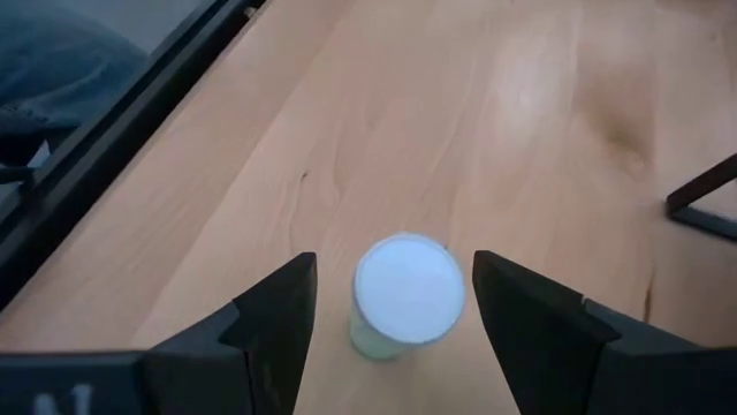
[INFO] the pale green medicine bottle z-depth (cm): 8.6
